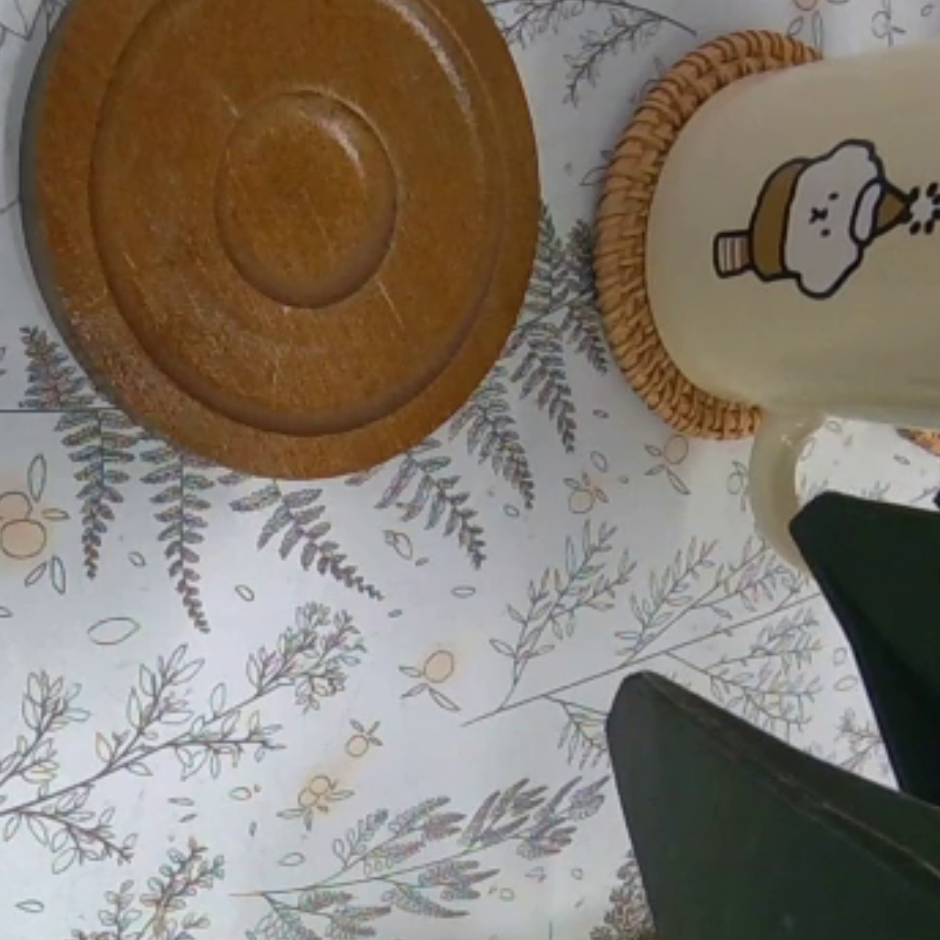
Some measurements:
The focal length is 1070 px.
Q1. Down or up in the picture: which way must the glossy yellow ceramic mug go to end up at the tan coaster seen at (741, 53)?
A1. up

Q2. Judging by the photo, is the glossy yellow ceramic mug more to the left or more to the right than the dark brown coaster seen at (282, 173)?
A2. right

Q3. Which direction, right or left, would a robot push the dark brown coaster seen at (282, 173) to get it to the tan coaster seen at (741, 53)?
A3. right

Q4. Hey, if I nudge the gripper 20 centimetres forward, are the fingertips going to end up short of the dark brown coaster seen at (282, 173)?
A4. no

